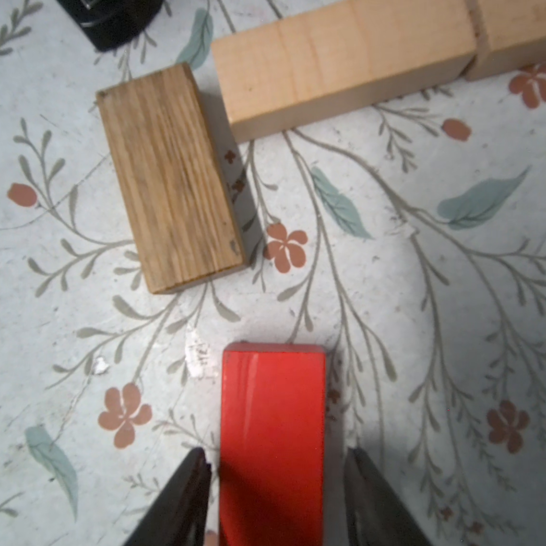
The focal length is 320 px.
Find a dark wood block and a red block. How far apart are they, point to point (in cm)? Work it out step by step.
Dark wood block: pixel (172, 179), depth ≈ 9.6 cm
Red block: pixel (271, 423), depth ≈ 8.7 cm
Gap across the image ≈ 7.1 cm
Depth gap = 9.6 − 8.7 = 0.9 cm
Straight-line distance = √(gap across the image² + depth gap²) = √(7.1² + 0.9²) = 7.2 cm
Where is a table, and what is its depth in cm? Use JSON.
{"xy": [480, 324], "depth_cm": 10.6}
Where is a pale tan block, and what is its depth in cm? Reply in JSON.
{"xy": [339, 65], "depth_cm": 9.6}
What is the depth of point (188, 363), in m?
0.11
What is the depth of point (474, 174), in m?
0.11
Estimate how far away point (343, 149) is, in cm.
10.9
